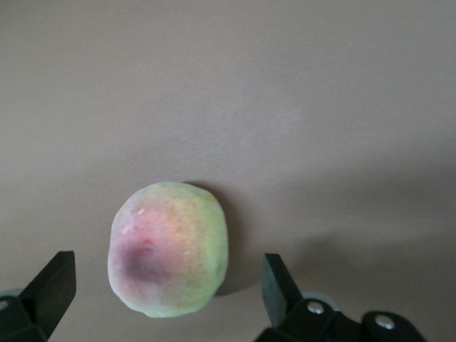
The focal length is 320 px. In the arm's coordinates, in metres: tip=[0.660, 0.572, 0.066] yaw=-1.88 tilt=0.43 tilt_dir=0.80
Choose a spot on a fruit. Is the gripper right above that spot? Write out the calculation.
Fruit: at (167, 256)
Spot straight below the gripper: (172, 260)
Gap right in the picture: about -0.003 m
Gap up in the picture: about 0.001 m
Picture right, in the arm's axes = (cos(yaw), sin(yaw)) = (cos(-1.88), sin(-1.88)) = (-0.304, -0.953)
Picture up, in the arm's axes = (-sin(yaw), cos(yaw)) = (0.953, -0.304)
Move = gap right * picture right + gap up * picture up = -0.003 * (-0.304, -0.953) + 0.001 * (0.953, -0.304) = (0.002, 0.003) m
New position = tip + move = (0.660, 0.572) + (0.002, 0.003) = (0.662, 0.575) m
Length of the move = sqrt(0.002^2 + 0.003^2) = 0.004 m
Lined up (within 0.02 m)? 0.004 < 0.02, so yes
